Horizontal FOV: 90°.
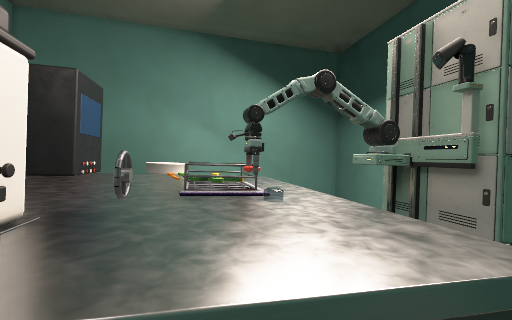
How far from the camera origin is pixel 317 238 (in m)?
0.516

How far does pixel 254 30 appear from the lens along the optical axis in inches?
121.11

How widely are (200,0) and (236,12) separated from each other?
1.276 feet

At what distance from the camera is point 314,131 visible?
3556 millimetres

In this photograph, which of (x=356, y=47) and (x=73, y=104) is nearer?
(x=73, y=104)

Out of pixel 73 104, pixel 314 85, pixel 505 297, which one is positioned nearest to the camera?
pixel 505 297

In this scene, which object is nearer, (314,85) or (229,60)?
(314,85)

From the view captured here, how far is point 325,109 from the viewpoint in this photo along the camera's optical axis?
359.2cm

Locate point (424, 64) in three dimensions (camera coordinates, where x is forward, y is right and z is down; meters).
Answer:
(1.164, 0.768, -0.436)

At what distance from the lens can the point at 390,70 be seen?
1.367m

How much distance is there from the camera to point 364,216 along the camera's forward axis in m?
0.743

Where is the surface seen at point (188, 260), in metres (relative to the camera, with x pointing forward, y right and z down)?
(0.384, -0.102, 0.151)

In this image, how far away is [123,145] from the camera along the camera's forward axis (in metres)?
2.983

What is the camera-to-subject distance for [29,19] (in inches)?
108.16

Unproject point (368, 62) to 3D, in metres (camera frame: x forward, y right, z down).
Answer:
(3.034, 1.337, -1.159)

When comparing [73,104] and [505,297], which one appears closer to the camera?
[505,297]

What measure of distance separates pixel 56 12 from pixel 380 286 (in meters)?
3.854

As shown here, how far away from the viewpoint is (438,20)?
1.104m

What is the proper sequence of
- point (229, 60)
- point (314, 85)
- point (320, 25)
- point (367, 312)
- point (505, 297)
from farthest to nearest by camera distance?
point (229, 60) → point (320, 25) → point (314, 85) → point (505, 297) → point (367, 312)

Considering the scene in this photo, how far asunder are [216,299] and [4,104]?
54.1cm

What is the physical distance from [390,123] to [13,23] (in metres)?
3.773

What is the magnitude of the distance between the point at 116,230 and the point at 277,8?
107.74 inches

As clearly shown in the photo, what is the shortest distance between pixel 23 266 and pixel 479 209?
49.69 inches
